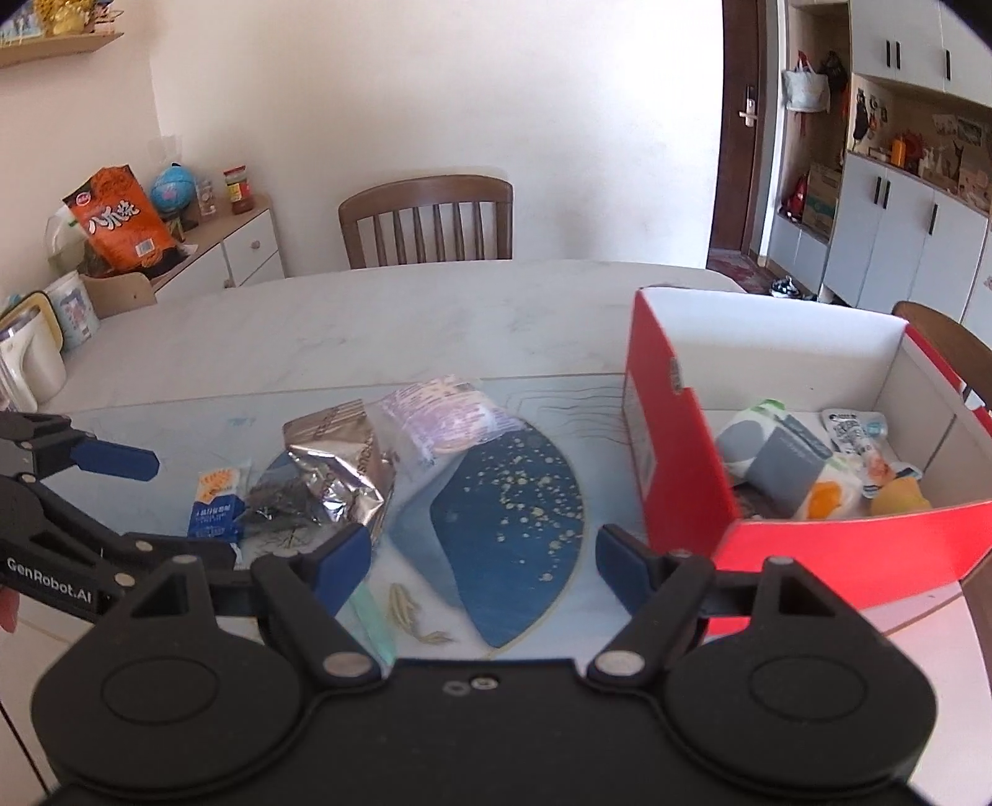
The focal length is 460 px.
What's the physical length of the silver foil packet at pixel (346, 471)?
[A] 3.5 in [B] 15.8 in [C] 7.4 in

A

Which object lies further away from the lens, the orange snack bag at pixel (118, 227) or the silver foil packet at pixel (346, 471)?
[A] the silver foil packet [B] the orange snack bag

B

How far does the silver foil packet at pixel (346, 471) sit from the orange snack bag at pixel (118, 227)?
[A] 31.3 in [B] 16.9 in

A

